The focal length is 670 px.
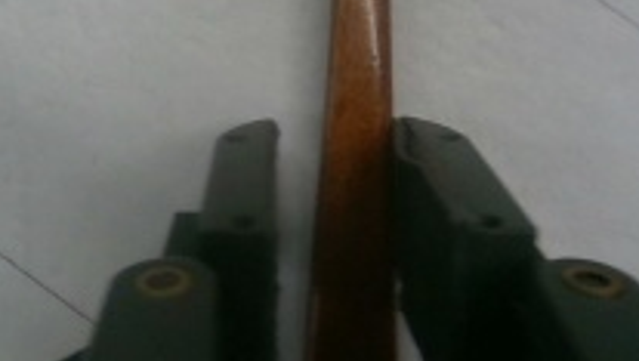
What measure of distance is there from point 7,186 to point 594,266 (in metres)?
0.091

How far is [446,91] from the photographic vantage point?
115 mm

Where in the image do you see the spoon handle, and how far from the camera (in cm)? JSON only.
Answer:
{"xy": [353, 152], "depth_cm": 9.3}

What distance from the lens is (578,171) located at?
11.7 centimetres

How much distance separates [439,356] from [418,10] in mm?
60

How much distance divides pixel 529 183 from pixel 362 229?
0.038 metres

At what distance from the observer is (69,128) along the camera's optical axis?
0.364ft

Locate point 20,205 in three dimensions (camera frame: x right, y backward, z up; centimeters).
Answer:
(-5.1, -11.1, -0.4)

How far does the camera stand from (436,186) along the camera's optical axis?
0.078 meters

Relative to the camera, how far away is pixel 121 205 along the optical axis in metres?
0.112

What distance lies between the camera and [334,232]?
0.093 m

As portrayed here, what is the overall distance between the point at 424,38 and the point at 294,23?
22 mm

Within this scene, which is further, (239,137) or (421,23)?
(421,23)

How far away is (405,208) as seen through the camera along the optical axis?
0.285ft

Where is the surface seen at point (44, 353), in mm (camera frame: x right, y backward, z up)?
(-47, -113, -29)

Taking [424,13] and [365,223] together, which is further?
[424,13]

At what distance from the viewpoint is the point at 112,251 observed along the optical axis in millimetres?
113

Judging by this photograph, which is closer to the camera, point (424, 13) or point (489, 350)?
point (489, 350)
